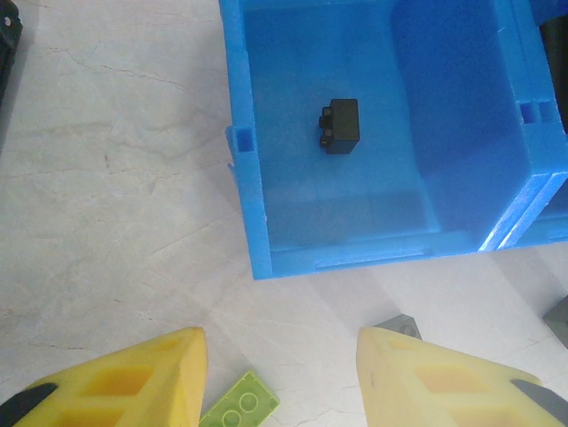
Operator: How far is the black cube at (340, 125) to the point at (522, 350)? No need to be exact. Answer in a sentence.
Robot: Measured in 3D, the distance from the black cube at (340, 125) to the point at (522, 350) is 0.22 metres.
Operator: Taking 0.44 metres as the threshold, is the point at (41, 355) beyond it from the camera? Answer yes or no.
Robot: no
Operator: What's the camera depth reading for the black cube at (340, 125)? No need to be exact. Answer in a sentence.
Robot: The estimated depth of the black cube at (340, 125) from the camera is 0.25 metres.
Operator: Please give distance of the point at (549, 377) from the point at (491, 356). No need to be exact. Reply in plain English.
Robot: Straight-line distance, the point at (549, 377) to the point at (491, 356): 0.05 metres.
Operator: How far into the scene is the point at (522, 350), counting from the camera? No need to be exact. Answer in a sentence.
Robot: The distance between the lens and the point at (522, 350) is 0.26 metres.
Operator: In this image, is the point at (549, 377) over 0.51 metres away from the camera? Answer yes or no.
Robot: no
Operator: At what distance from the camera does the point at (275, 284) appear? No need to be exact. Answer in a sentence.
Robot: From the viewpoint of this photo, the point at (275, 284) is 0.26 metres away.
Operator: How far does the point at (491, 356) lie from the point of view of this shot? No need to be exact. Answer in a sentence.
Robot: Relative to the camera, the point at (491, 356) sits at a depth of 0.26 metres.
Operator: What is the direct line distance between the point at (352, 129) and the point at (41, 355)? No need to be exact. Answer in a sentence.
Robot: As the crow flies, the point at (352, 129) to the point at (41, 355) is 0.28 metres.
